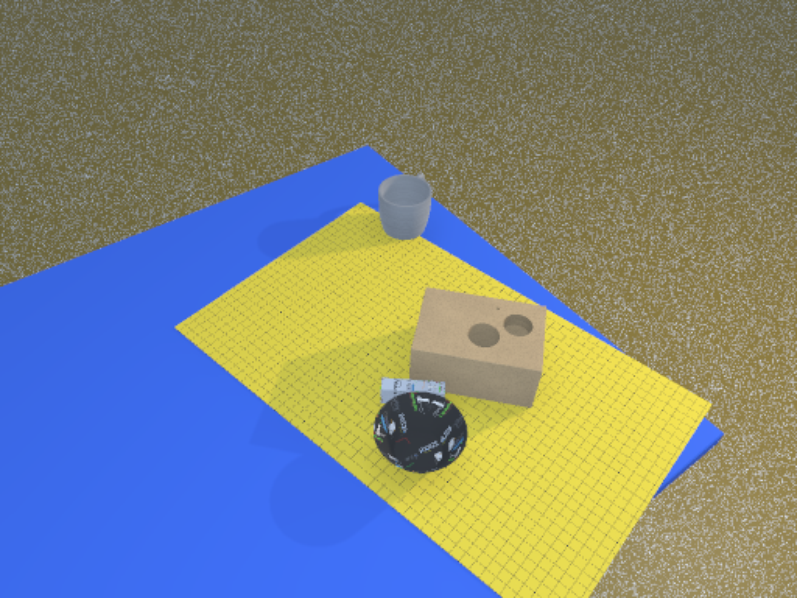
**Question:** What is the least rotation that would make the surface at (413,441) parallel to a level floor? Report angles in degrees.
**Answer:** 0 deg

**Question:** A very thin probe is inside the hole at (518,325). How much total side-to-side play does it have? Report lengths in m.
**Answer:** 0.04 m

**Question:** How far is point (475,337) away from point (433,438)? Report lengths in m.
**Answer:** 0.15 m

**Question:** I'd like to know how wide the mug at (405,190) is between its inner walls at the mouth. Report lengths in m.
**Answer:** 0.08 m

